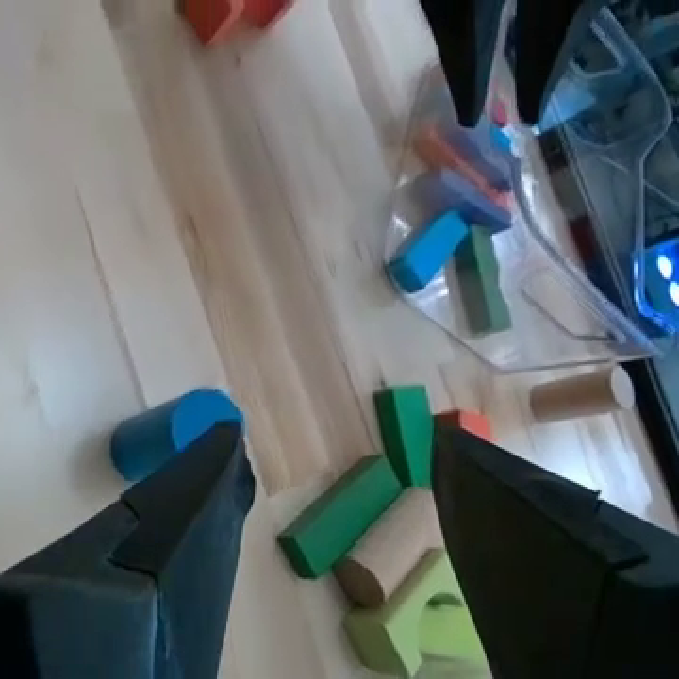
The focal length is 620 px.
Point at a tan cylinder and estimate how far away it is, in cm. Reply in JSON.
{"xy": [398, 538], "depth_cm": 30.2}
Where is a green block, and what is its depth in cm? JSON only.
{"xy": [332, 525], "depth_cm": 29.5}
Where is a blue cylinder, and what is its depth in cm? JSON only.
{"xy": [155, 434], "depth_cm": 21.8}
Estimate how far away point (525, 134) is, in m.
0.550
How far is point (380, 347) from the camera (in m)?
0.367
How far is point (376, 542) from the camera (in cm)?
29.8
